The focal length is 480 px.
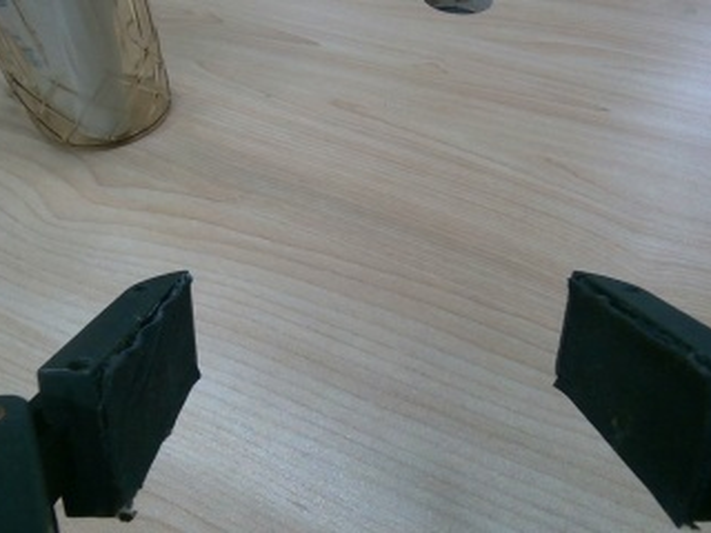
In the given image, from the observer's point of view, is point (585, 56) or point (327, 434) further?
point (585, 56)

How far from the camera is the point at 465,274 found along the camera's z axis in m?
0.198

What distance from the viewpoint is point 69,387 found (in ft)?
0.202

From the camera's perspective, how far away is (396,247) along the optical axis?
0.205 metres

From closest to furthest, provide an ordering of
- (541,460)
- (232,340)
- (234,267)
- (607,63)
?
(541,460) → (232,340) → (234,267) → (607,63)

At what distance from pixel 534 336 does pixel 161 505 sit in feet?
0.454

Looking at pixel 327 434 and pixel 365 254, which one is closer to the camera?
pixel 327 434

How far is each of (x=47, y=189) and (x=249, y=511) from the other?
17.4 centimetres

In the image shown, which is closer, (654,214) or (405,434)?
(405,434)

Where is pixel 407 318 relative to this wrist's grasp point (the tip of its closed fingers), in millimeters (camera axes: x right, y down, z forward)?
(16, 11, 71)

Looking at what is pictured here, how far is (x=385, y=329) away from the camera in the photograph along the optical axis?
18.0 centimetres

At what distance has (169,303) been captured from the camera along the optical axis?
0.083 meters

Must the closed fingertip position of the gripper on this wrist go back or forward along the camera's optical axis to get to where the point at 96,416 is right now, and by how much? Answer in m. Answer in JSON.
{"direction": "back", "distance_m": 0.050}

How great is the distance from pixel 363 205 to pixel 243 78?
0.398 feet

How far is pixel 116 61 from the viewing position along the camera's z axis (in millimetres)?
208

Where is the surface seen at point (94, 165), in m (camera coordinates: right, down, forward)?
(-0.127, -0.049, 0.228)

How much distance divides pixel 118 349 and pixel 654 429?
8.2cm

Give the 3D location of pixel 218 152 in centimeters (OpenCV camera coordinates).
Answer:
(-6.8, -5.7, 23.7)

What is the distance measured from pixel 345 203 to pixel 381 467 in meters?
0.115

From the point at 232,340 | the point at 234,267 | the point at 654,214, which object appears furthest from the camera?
the point at 654,214

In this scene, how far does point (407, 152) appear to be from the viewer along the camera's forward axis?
0.243m

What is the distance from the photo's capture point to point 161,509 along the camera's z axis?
0.140 m

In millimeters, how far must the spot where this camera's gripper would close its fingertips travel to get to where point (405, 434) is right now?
65

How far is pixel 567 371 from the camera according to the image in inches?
3.81

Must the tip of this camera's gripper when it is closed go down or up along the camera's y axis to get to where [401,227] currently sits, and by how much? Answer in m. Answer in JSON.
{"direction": "up", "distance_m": 0.026}

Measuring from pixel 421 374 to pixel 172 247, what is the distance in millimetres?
114

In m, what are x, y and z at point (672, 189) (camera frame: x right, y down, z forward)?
(0.149, -0.036, 0.233)
